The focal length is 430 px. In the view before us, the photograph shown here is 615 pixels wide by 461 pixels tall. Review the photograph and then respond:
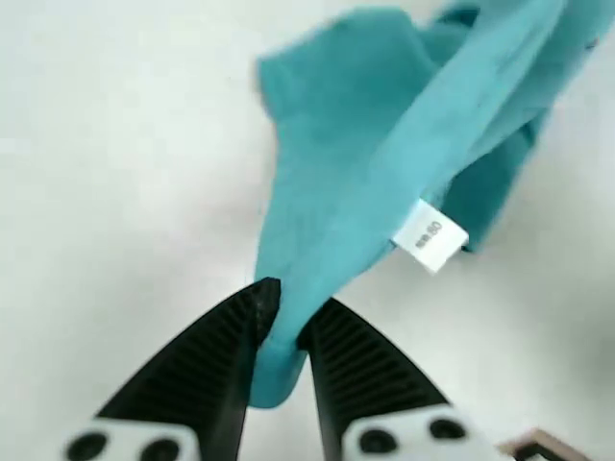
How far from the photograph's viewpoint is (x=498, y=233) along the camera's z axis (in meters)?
0.269

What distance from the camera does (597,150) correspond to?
0.255 metres

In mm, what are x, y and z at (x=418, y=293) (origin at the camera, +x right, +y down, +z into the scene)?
(73, 41, 282)

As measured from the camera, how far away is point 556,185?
0.261m

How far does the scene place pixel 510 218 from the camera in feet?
0.877

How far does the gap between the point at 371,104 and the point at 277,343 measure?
0.198 meters

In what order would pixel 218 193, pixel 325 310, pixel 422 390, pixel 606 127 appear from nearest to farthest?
pixel 422 390, pixel 325 310, pixel 606 127, pixel 218 193

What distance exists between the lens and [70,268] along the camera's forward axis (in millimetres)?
352

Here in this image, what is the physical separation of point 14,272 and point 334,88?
0.305 m

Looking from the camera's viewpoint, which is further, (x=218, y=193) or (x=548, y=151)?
(x=218, y=193)

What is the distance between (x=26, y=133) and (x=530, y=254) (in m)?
0.390

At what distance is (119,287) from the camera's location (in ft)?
1.118

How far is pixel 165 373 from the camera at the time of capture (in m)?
0.091

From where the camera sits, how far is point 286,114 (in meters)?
0.300

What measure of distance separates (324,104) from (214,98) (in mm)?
84

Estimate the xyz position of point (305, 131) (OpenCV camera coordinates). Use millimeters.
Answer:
(-1, -66, 290)

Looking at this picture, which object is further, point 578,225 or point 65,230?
point 65,230
